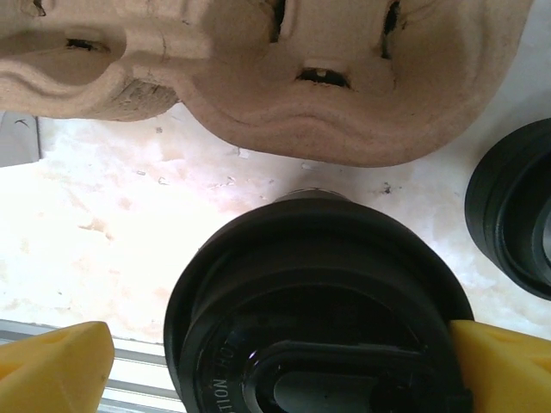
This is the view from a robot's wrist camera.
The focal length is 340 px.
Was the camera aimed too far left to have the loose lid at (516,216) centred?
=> yes
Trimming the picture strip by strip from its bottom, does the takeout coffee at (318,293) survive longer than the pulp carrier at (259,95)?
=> no
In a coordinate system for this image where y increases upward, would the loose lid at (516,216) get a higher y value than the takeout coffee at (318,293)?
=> yes
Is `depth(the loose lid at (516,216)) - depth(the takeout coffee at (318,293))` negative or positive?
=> positive
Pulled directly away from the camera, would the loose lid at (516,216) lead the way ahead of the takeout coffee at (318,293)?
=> yes
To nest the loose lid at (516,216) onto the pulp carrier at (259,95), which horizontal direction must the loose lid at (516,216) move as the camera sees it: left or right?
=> left
